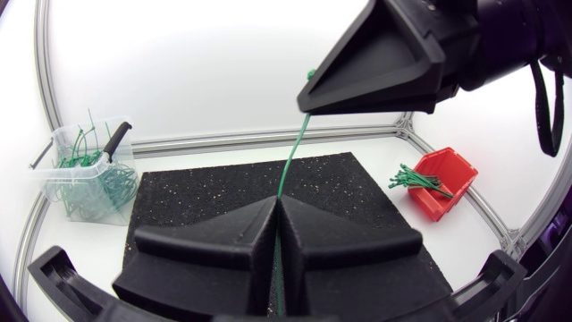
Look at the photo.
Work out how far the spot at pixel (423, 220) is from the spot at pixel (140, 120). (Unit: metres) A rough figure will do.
0.83
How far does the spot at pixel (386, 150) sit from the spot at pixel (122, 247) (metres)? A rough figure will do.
0.82
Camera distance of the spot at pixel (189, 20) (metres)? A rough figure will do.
0.39
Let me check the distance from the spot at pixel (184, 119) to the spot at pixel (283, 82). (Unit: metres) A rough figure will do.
0.31
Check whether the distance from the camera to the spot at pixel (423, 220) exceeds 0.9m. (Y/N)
N
